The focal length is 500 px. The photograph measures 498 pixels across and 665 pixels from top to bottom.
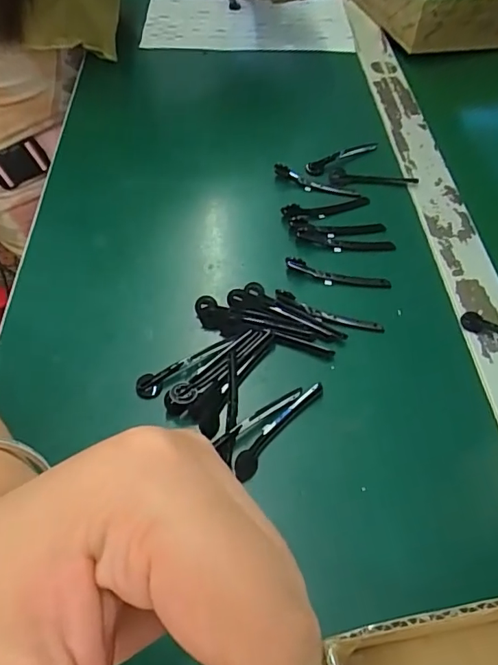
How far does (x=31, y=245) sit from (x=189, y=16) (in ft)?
1.256

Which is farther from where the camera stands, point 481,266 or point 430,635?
point 481,266

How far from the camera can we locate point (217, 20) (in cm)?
58.6

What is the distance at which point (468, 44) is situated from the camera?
21.88 inches

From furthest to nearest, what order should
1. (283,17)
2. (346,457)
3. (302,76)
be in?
(283,17) → (302,76) → (346,457)

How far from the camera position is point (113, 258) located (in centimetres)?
36.5

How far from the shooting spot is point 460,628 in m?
0.217

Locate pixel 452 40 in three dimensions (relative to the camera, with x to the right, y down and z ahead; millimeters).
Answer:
(225, -322, 547)

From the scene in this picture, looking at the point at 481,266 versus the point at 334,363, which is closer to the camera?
the point at 334,363

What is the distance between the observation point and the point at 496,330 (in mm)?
322

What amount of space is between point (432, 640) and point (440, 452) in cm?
9.5

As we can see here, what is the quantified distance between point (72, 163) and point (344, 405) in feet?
1.054

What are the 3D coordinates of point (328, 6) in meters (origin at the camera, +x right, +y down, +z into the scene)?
(0.096, -0.395, 0.601)

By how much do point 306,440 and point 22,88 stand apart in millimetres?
496

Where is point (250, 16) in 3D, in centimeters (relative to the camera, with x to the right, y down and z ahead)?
(0.1, -37.5, 58.8)

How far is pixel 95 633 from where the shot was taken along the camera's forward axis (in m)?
0.094

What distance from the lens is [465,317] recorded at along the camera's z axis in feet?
1.078

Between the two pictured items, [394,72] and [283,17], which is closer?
[394,72]

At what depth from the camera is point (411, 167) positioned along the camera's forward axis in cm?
42.9

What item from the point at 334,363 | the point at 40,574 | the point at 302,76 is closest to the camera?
the point at 40,574

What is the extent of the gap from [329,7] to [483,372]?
1.657 feet

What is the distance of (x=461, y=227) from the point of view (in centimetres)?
38.3

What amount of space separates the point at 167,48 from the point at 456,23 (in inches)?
12.24
